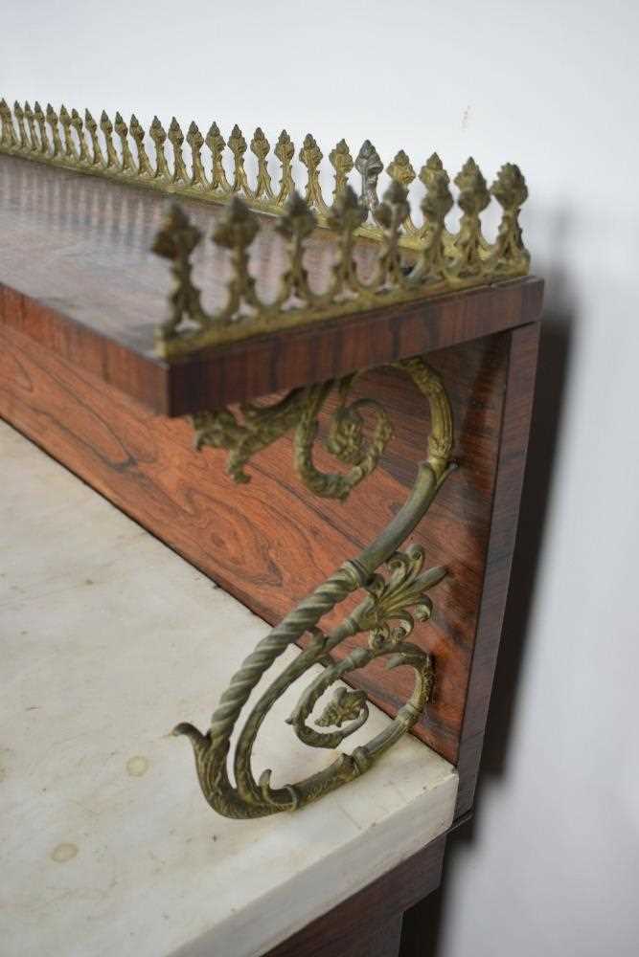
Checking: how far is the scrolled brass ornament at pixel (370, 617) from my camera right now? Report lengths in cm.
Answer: approx. 70.1 centimeters
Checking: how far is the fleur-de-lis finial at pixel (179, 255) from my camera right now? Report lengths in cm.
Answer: approx. 53.5 centimeters
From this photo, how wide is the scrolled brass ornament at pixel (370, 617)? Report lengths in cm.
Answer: approx. 13.4 centimeters
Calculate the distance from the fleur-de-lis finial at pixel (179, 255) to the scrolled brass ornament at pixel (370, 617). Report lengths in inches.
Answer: approx. 9.2 inches
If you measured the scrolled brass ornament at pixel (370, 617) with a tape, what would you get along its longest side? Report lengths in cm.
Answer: approx. 21.3 centimeters
